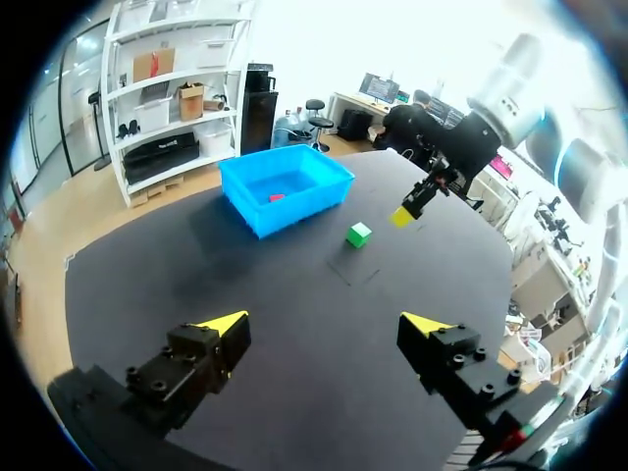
Question: What's the camera-distance offset of the spot at pixel (x=173, y=132) beyond the spot at pixel (x=339, y=277)?
a. 5.3 ft b. 3.3 ft c. 2.1 ft
Answer: b.

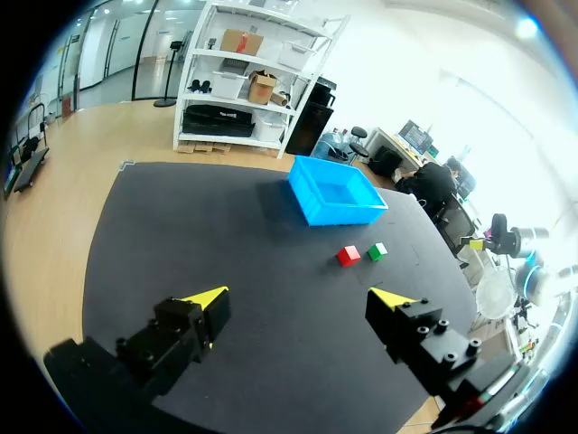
Question: What's the camera-distance offset of the spot at pixel (x=169, y=151) beyond the spot at pixel (x=300, y=277)?
a. 6.4 ft b. 1.8 ft c. 3.4 ft d. 1.0 ft
Answer: c.

